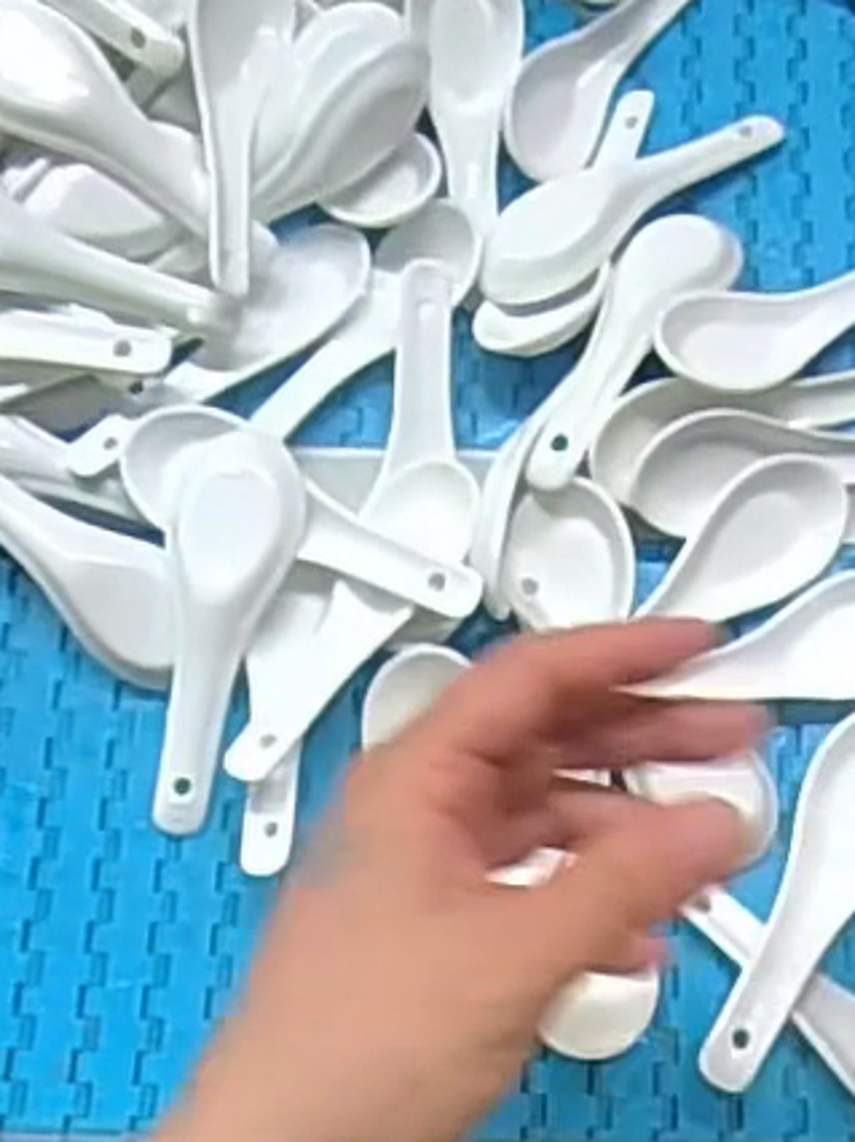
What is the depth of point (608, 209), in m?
0.537
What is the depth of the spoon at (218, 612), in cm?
49.0
